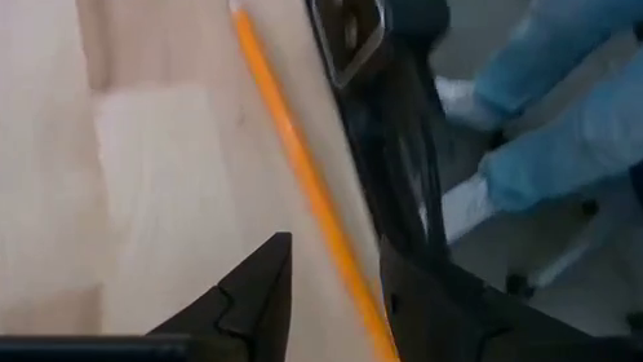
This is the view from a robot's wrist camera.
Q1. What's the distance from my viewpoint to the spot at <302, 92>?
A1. 17.7 centimetres

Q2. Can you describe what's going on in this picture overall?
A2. A gripper with two dark fingers is held over a pale wooden surface with an orange pencil lying on it. A black object runs along the edge of the wood. To the right, a person's legs in blue trousers and light-coloured shoes can be seen, slightly blurred.

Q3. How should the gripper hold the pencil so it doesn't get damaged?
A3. Gently, around the middle of its shaft

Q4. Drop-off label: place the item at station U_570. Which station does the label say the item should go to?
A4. Station U_570

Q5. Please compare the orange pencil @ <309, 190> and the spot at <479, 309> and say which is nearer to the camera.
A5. The spot at <479, 309>

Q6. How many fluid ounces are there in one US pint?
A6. There are 16 US fluid ounces in one US pint.

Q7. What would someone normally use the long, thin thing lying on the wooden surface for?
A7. Writing or drawing

